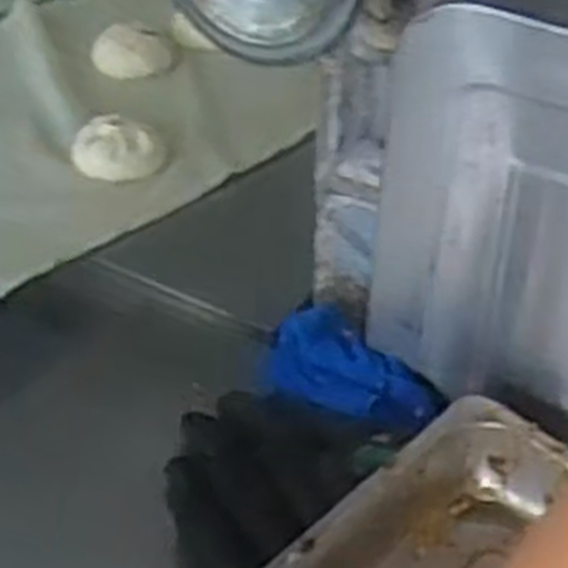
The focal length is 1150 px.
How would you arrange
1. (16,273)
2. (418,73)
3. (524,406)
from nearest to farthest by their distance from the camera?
(418,73)
(524,406)
(16,273)

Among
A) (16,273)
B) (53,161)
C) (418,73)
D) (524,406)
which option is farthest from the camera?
(53,161)

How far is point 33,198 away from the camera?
101.9 centimetres

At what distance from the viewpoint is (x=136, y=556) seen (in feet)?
2.25

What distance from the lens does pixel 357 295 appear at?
867mm

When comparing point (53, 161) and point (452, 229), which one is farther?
point (53, 161)

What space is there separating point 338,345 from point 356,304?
14.2cm

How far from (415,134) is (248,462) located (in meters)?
0.21

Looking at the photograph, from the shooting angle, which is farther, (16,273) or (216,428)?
(16,273)

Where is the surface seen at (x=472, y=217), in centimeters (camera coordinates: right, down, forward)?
(10.7, -3.8, 64.5)

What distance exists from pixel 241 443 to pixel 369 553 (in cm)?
11.5

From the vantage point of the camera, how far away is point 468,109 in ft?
1.96

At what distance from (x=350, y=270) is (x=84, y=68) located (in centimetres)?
44.6

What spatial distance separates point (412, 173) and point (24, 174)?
50.1cm

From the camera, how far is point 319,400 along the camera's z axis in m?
0.70

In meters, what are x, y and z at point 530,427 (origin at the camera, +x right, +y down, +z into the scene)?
(0.138, 0.080, 0.636)

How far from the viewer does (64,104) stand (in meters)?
1.15

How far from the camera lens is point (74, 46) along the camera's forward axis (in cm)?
118.1

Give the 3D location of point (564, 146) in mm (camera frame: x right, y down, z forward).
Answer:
(142, -70, 574)

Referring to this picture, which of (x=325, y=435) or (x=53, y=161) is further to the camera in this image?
(x=53, y=161)

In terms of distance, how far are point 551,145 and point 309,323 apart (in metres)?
0.23

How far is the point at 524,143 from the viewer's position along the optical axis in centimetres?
58.7

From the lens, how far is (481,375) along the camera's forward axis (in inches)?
27.54
